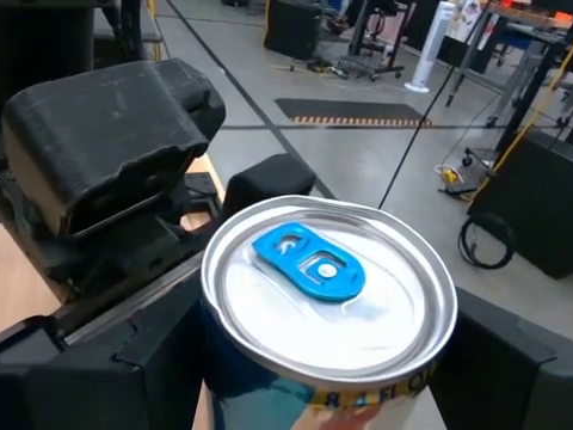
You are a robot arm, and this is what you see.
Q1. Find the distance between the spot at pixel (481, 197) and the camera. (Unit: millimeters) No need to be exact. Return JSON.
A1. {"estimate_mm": 2127}

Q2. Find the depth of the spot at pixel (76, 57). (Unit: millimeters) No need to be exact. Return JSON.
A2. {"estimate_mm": 151}

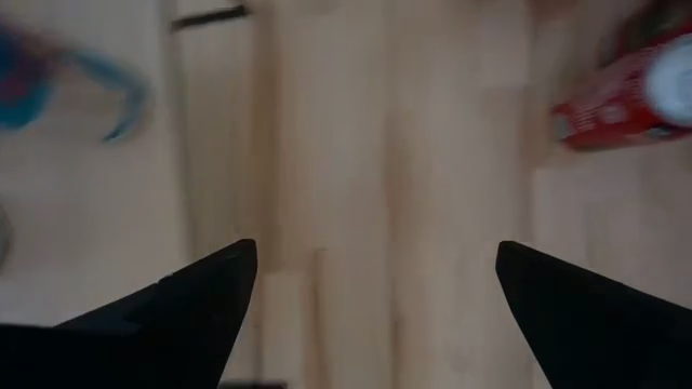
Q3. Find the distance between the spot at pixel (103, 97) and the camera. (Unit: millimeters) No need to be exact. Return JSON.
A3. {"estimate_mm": 223}

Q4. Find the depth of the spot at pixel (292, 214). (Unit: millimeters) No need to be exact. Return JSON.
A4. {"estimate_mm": 365}

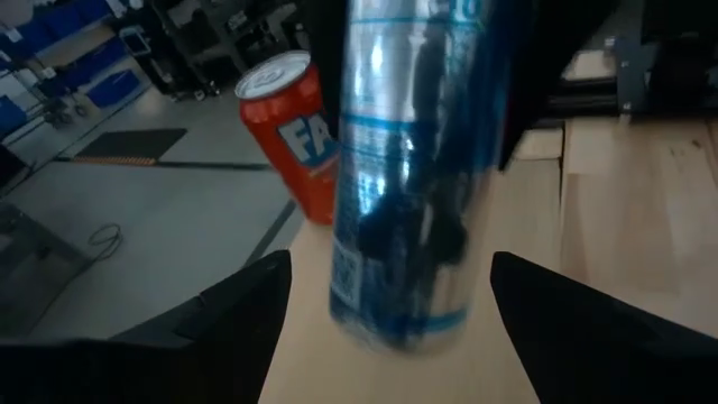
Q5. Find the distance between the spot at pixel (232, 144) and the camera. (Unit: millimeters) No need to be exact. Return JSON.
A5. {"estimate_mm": 2724}

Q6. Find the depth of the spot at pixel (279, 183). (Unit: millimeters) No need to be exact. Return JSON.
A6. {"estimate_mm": 2177}

